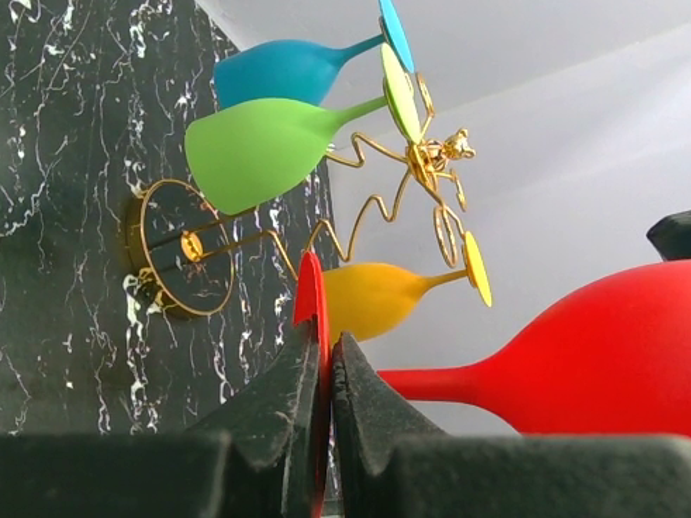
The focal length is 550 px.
[INFO] range delta pixel column 528, row 247 minus pixel column 144, row 335: 16.9 inches.
[INFO] pixel column 207, row 193 camera distance: 16.9 inches.
[INFO] line length pixel column 610, row 355 to pixel column 140, row 299: 18.6 inches.
[INFO] pixel column 140, row 299 depth value: 21.1 inches.
[INFO] pixel column 358, row 393 depth estimate: 3.7 inches.
